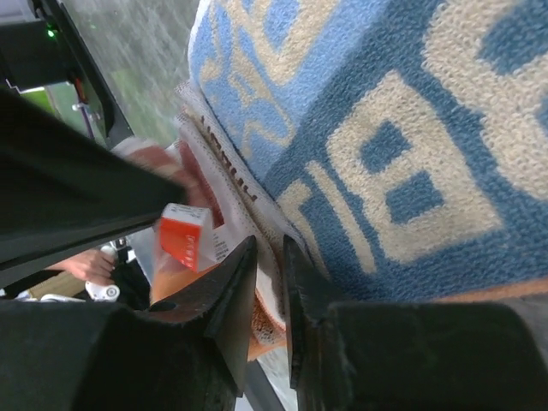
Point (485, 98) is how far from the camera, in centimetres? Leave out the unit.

6.3

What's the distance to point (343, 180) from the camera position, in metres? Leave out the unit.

0.101

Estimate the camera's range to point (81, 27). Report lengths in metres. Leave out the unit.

0.317

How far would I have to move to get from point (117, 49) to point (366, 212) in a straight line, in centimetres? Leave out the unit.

24.9

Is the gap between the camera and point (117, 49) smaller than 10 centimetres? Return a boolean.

False

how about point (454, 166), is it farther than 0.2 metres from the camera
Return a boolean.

False

